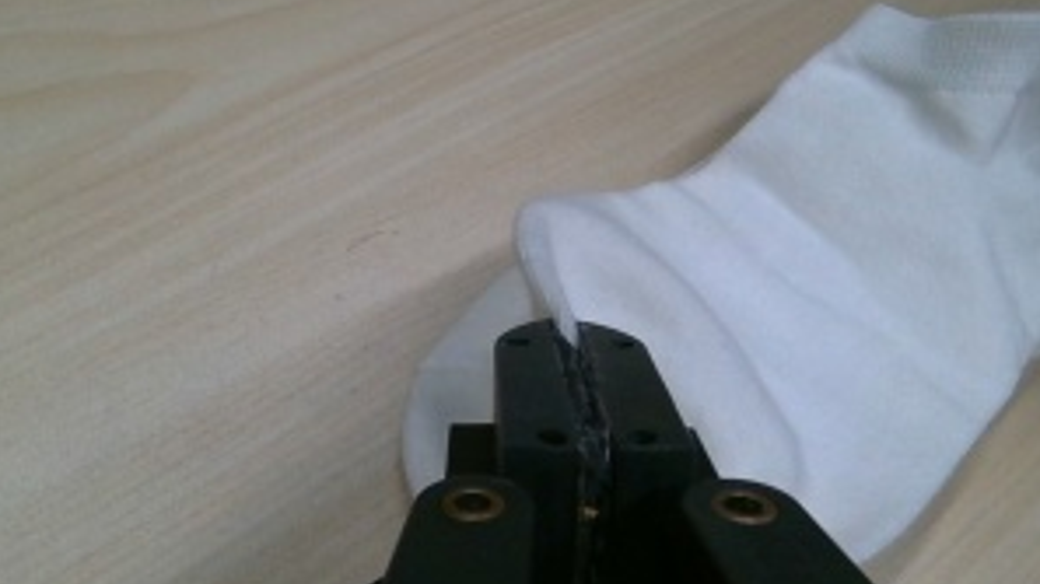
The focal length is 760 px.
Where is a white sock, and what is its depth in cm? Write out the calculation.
Position in the image: (842, 278)
Opposite edges: (704, 166), (909, 521)
Apparent span = √((909 − 704)² + (521 − 166)²) = 410 px
True span ≈ 8.8 cm
Depth = focal length × true span / apparent span = 760 × 8.8 / 410 = 16.3 cm
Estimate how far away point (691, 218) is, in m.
0.167
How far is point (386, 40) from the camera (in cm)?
19.5
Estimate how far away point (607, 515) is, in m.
0.081
